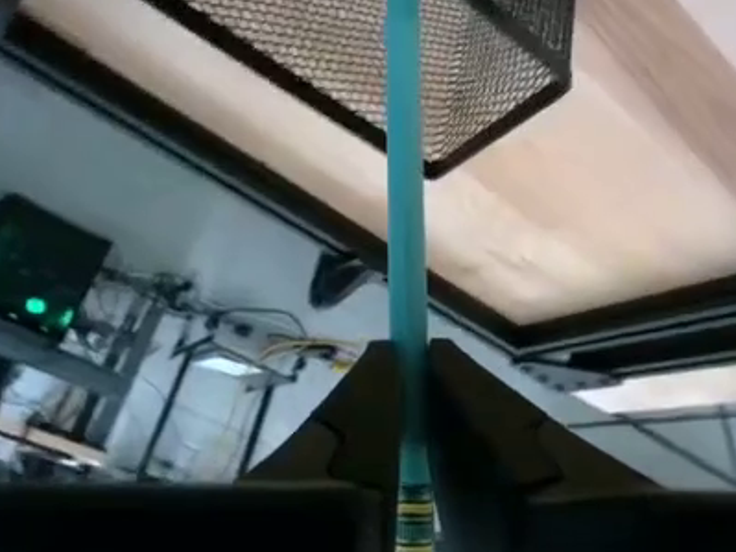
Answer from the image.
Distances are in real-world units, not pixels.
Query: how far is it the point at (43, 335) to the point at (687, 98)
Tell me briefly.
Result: approx 2.6 m
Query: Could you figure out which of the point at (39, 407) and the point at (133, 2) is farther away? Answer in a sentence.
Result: That's the point at (39, 407).
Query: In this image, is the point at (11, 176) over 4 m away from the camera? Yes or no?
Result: no
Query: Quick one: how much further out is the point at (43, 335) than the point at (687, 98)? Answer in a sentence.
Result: My estimate is 2.1 m.
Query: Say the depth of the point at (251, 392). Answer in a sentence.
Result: The depth is 3.3 m.
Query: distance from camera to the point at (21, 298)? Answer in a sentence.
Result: It's roughly 2.3 m from the lens.
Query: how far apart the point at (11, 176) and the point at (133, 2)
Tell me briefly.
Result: Roughly 2.4 m in a straight line.
